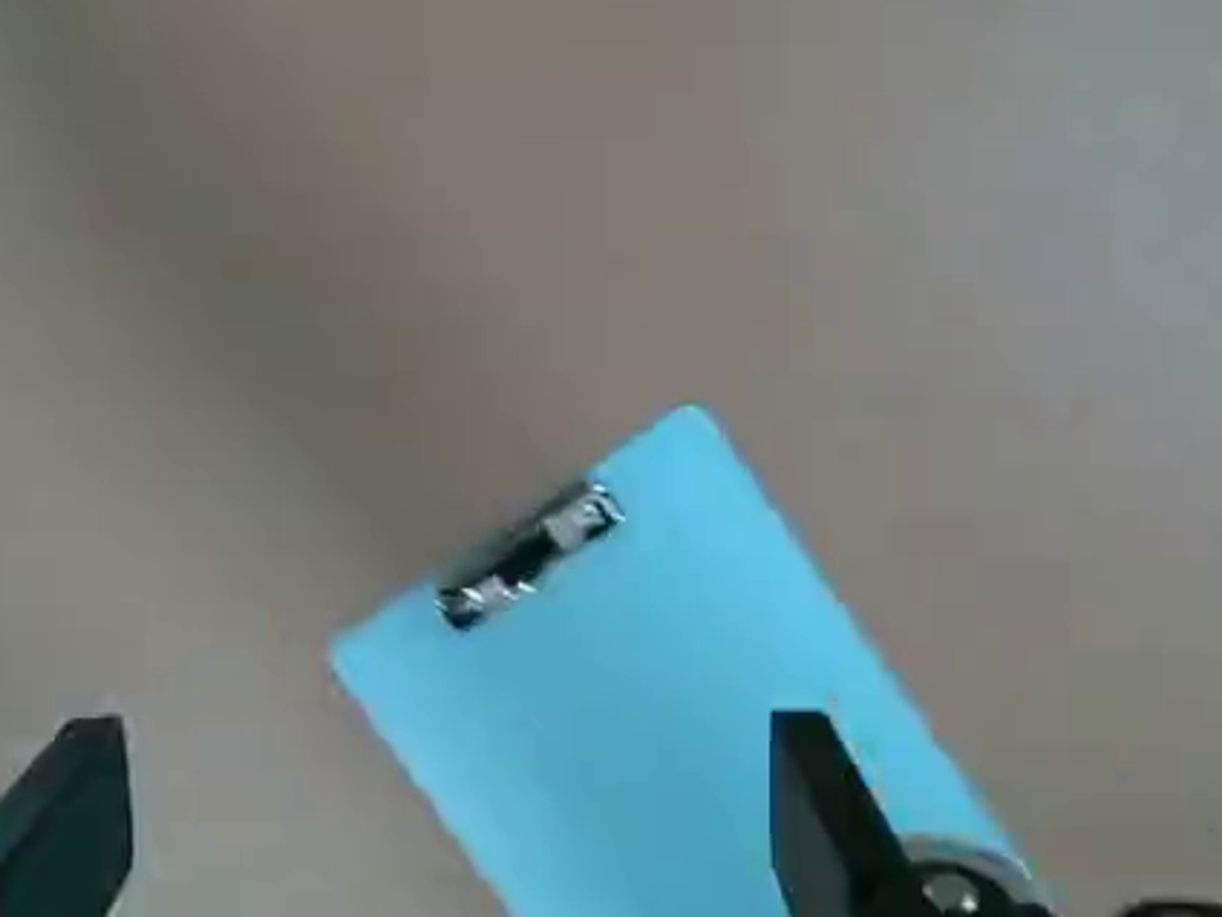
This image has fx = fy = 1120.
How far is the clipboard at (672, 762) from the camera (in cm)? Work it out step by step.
True size ≈ 22.0 cm
Edges: (494, 889), (857, 632)
Apparent size = √((857 − 494)² + (889 − 632)²) = 445 px
Depth = focal length × true size ÷ apparent size = 1120 × 22.0 ÷ 445 = 55.4 cm
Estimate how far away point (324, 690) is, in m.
0.551
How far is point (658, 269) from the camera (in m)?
0.529
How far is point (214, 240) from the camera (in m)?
0.541
